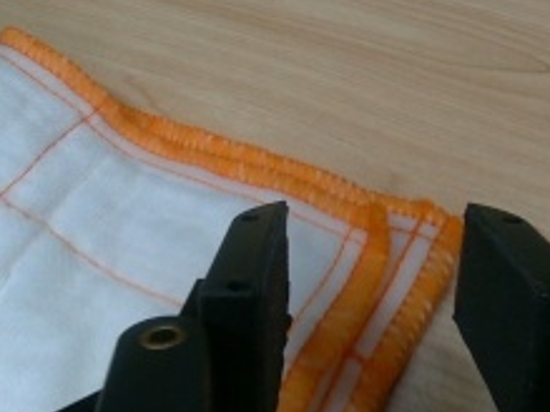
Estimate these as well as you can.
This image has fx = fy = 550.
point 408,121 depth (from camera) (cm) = 16.1
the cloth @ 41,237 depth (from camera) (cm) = 13.6
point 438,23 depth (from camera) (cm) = 18.4
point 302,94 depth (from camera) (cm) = 17.3
